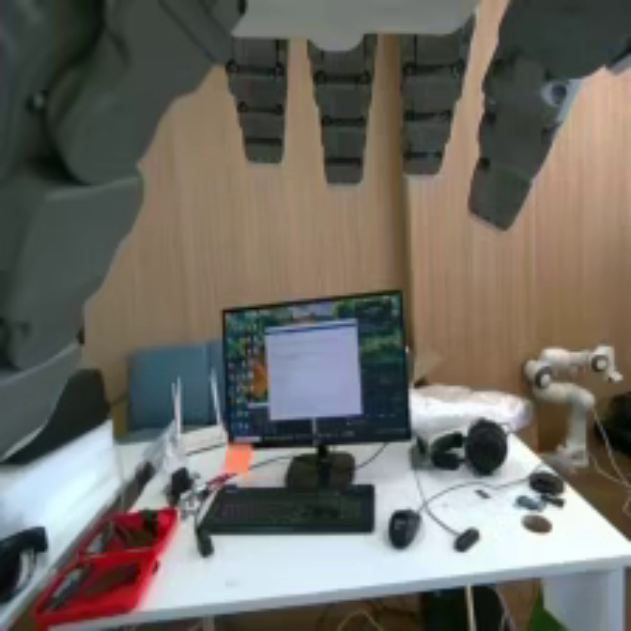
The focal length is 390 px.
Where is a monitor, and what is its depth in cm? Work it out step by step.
Location: (319, 373)
Opposite edges: (227, 391), (407, 379)
Span in the image = sqrt((407 - 227)^2 + (391 - 379)^2) = 180 px
Real span: about 53.6 cm
Distance = focal length * real span / span in the image = 390 * 53.6 / 180 = 116.1 cm
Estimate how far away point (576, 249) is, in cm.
274.2
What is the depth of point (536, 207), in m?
2.70
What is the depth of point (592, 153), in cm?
268.2
